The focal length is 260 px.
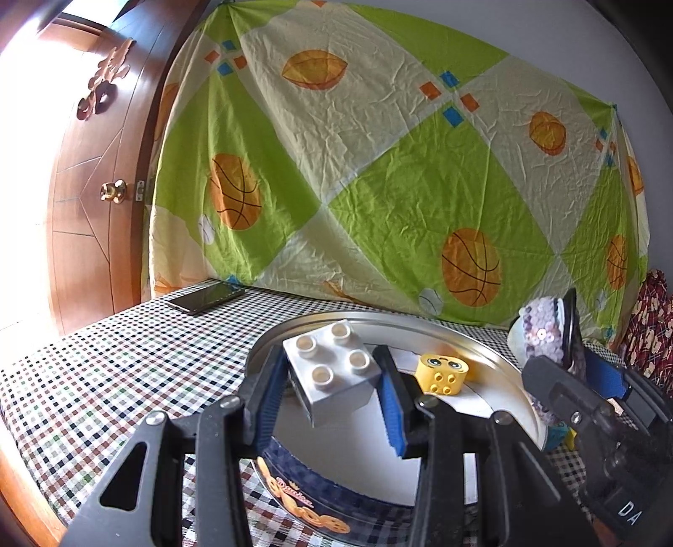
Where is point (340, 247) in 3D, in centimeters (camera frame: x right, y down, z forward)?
(2.2, -8.1, 51.9)

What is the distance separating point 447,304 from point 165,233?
2.187 ft

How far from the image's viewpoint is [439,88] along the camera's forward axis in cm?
38.2

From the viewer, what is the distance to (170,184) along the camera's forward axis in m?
0.488

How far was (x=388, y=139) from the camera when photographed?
429 mm

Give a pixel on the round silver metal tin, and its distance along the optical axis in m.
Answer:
(505, 362), 0.224 m

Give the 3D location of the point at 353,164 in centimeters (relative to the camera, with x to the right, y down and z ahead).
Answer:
(4.6, -23.6, 45.1)

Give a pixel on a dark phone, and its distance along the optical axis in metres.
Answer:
(206, 298), 0.440 metres

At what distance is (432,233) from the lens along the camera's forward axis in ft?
1.525

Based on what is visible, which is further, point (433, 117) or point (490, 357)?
point (433, 117)

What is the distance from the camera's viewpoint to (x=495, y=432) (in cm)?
5.7

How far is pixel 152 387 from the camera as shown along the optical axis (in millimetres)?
200

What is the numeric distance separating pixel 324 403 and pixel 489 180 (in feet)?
1.751

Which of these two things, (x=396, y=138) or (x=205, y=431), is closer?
(x=205, y=431)

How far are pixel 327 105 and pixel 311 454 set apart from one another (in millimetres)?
557

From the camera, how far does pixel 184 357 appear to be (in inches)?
10.48

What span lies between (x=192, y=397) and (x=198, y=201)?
0.459m

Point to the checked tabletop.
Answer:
(105, 370)

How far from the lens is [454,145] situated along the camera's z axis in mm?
412

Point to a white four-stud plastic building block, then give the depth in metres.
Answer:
(335, 373), 0.096 metres

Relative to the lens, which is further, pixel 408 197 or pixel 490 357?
pixel 408 197
